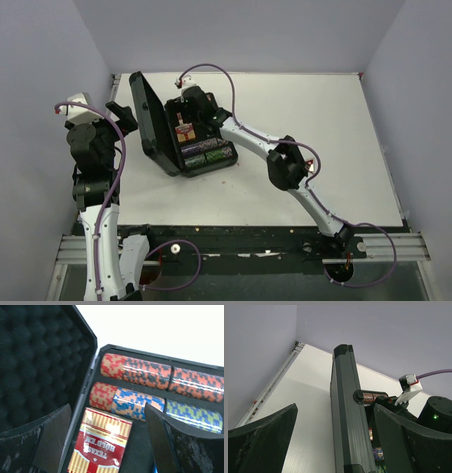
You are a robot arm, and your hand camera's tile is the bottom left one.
- nearer of the spot at pixel (x=81, y=400) and the tray @ (x=137, y=448): The tray @ (x=137, y=448).
- line length the tray @ (x=137, y=448) to the spot at pixel (x=204, y=374): 14 cm.
- camera range to the spot at pixel (x=78, y=450): 19 cm.
- the spot at pixel (x=204, y=374) z-depth: 19 cm.
- range to the spot at pixel (x=96, y=354): 23 cm.
